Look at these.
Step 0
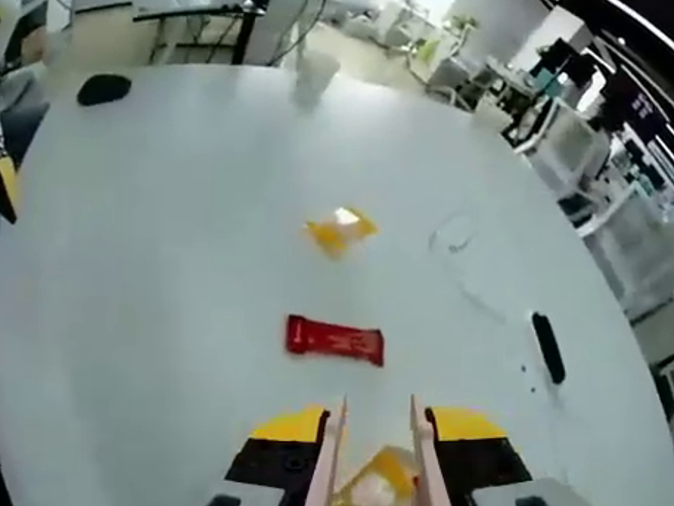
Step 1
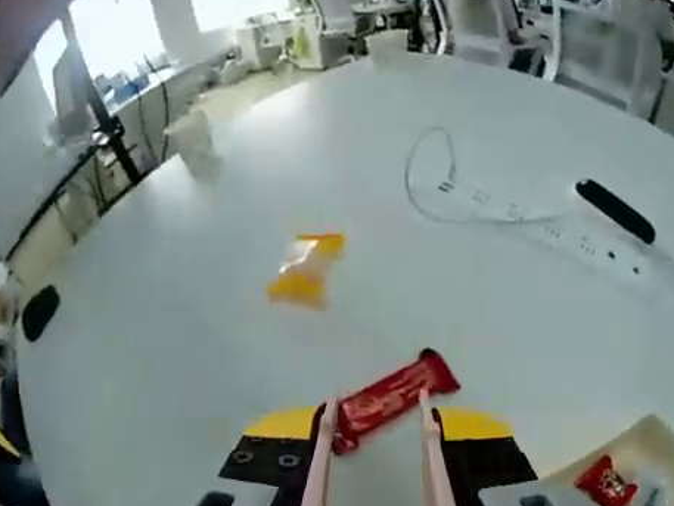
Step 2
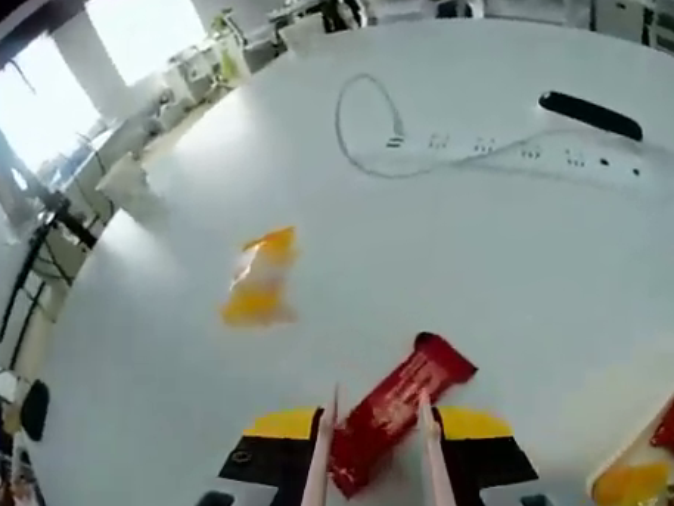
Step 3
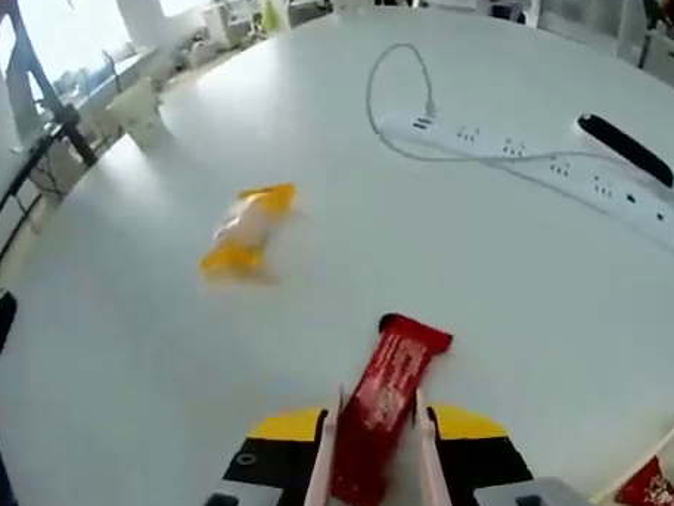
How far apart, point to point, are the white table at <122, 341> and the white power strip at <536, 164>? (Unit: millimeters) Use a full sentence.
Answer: Taking depth into account, the white table at <122, 341> and the white power strip at <536, 164> are 350 millimeters apart.
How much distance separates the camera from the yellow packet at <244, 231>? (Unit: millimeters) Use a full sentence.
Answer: The photo places the yellow packet at <244, 231> at a depth of 192 millimeters.
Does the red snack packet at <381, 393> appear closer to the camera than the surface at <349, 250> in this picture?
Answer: yes
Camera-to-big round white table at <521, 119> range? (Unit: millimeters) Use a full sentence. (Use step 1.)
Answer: Looking through the camera, the big round white table at <521, 119> is about 430 millimeters away.
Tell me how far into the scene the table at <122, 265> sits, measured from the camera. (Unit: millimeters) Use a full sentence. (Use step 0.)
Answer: As far as I can tell, the table at <122, 265> is 253 millimeters from the camera.
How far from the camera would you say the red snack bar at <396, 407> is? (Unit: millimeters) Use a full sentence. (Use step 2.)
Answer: In camera coordinates, the red snack bar at <396, 407> has a depth of 140 millimeters.
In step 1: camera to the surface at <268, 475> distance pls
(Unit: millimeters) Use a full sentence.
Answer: From where the picture was taken, the surface at <268, 475> is about 62 millimeters away.
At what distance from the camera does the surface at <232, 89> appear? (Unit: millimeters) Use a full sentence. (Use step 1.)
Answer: Seen from the camera, the surface at <232, 89> lies at a depth of 3483 millimeters.
